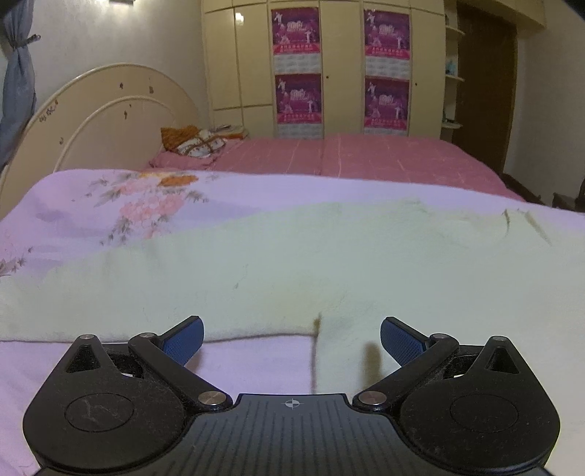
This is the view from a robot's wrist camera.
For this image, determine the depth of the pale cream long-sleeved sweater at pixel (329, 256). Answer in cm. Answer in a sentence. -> Seen from the camera, the pale cream long-sleeved sweater at pixel (329, 256) lies at a depth of 21.6 centimetres.
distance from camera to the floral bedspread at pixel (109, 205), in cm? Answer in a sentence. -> The floral bedspread at pixel (109, 205) has a depth from the camera of 29.4 centimetres.
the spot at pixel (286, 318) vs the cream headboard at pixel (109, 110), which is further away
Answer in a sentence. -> Comparing how far the spot at pixel (286, 318) and the cream headboard at pixel (109, 110) are from the camera, the farther is the cream headboard at pixel (109, 110).
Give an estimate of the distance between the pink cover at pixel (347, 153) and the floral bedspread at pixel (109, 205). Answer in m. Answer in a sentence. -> The straight-line distance between the pink cover at pixel (347, 153) and the floral bedspread at pixel (109, 205) is 1.203 metres.
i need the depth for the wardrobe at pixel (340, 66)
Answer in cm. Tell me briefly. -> The depth of the wardrobe at pixel (340, 66) is 174.9 centimetres.
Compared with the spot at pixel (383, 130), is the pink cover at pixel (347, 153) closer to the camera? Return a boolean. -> true
